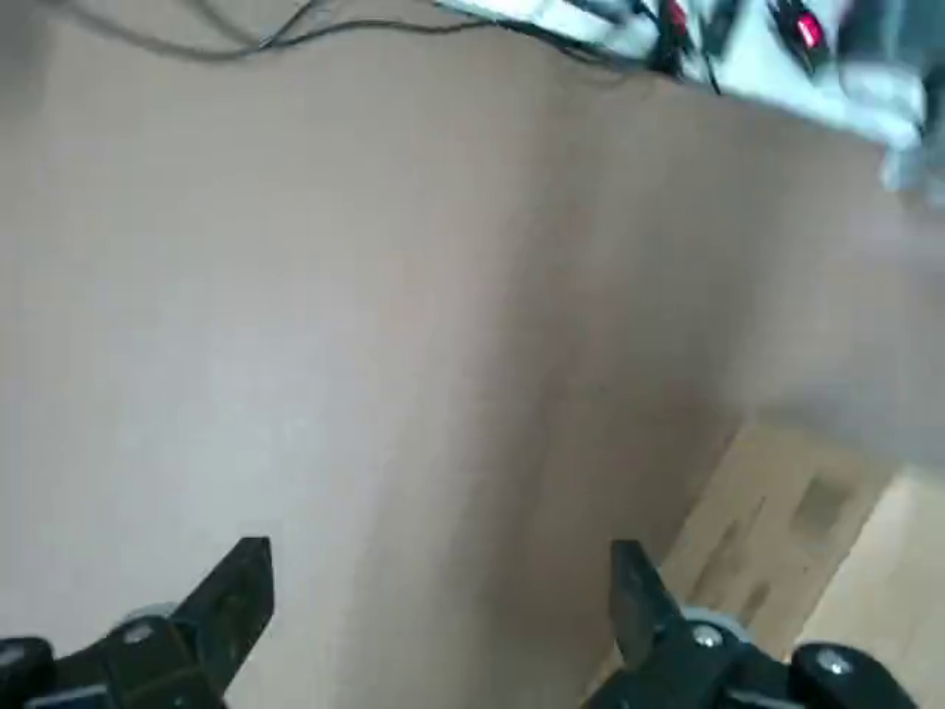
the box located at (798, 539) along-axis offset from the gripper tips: 30.4 centimeters
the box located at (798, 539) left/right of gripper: Right
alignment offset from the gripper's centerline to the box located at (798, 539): Right: 27.0 centimeters, down: 13.5 centimeters
